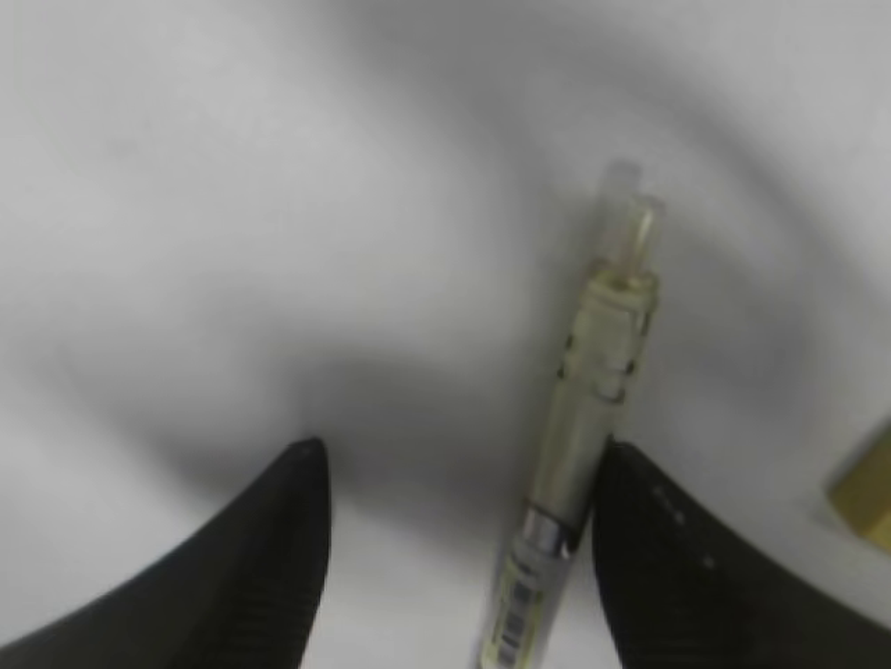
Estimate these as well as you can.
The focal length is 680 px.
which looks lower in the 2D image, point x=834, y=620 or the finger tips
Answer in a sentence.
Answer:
In the 2D image, point x=834, y=620 appears lower than the finger tips.
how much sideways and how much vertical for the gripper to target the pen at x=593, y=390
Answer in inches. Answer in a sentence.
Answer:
The alignment correction needed for the pen at x=593, y=390 in the end effector's frame is 0.8 inches to the right and 0.9 inches up.
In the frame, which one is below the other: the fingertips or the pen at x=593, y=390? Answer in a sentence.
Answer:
The fingertips appear below the pen at x=593, y=390 in the frame.
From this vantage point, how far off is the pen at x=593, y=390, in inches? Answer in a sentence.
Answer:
From the viewpoint of this photo, the pen at x=593, y=390 is 4.4 inches away.
